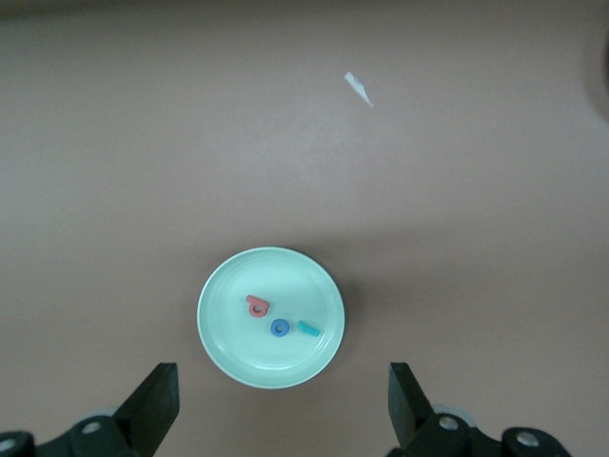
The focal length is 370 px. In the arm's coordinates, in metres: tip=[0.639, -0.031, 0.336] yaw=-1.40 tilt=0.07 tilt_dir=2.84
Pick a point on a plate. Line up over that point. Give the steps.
Plate: pixel (259, 357)
Where the gripper would land: (308, 239)
Gap right in the image ≈ -0.072 m
Gap up in the image ≈ -0.166 m
Image right, in the arm's axes = (cos(yaw), sin(yaw)) = (cos(-1.40), sin(-1.40)) = (0.170, -0.985)
Image up, in the arm's axes = (-sin(yaw), cos(yaw)) = (0.985, 0.170)
Move = gap right × image right + gap up × image up = -0.072 × (0.170, -0.985) + (-0.166) × (0.985, 0.170) = (-0.176, 0.043) m
Goal = tip + move = (0.639, -0.031) + (-0.176, 0.043) = (0.463, 0.012) m
Distance to move = √((-0.176)² + 0.043²) = 0.181 m
Lined up before the move (within 0.02 m)? 0.181 ≥ 0.02, so no
